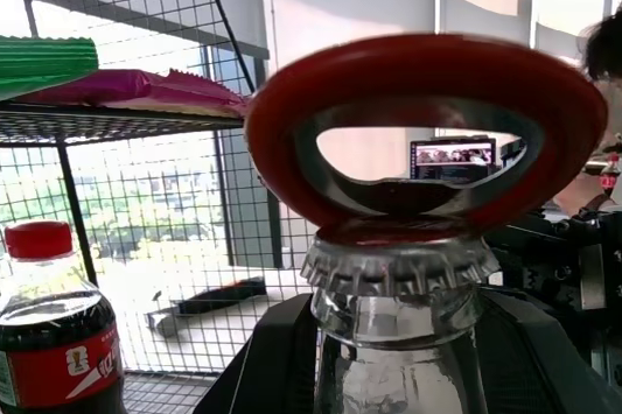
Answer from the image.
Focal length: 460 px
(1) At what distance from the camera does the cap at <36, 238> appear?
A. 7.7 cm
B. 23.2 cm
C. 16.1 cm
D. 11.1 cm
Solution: B
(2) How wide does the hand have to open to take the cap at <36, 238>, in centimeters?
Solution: 2.0 cm
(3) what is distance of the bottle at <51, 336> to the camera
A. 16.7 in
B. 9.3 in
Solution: B
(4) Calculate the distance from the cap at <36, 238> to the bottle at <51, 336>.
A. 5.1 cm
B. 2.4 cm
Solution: A
